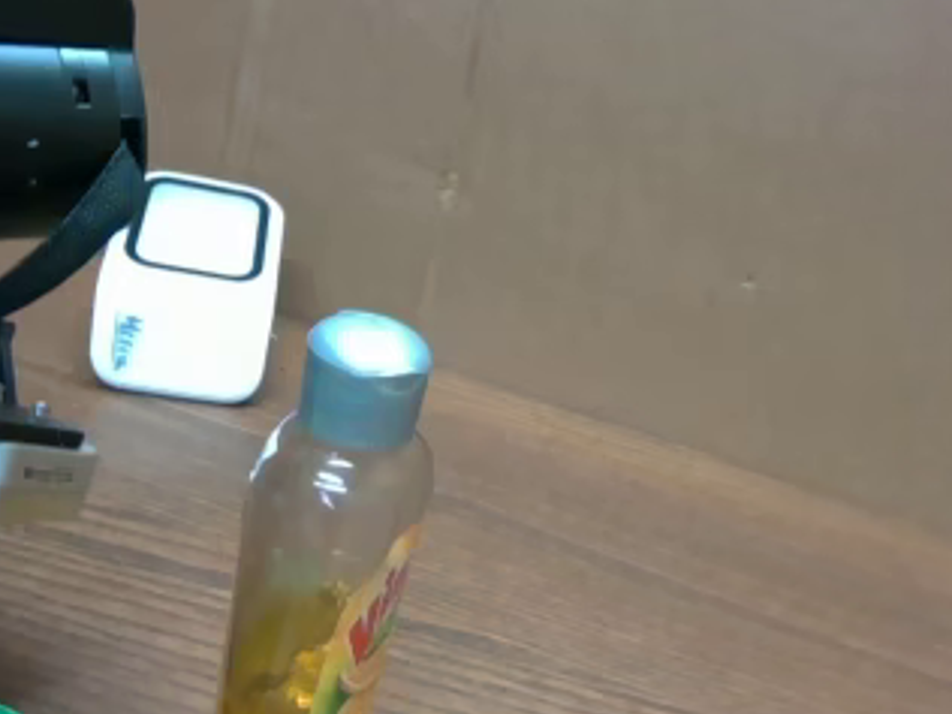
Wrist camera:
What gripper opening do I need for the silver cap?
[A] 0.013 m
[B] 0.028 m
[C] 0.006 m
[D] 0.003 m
B
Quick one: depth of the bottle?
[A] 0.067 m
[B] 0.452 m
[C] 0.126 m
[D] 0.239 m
D
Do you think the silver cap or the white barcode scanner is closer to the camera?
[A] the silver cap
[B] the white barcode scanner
A
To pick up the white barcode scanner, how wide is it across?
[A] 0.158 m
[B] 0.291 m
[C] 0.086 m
C
